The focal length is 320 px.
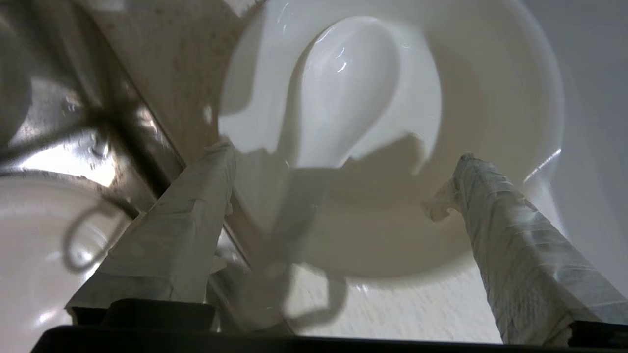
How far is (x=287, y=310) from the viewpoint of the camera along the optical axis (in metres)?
0.18

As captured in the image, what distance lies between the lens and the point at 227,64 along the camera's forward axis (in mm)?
164

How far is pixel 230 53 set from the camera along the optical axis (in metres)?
0.16

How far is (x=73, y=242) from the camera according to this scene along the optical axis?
0.30 metres

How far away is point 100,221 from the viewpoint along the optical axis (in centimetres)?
31.0

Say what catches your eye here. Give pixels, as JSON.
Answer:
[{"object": "speckled counter", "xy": [402, 314]}, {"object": "small white bowl", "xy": [490, 98]}, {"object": "white spoon", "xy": [343, 93]}]

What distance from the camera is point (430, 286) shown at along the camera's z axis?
20.8cm

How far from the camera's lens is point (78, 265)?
30.2cm

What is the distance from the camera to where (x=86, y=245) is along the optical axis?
1.000 feet
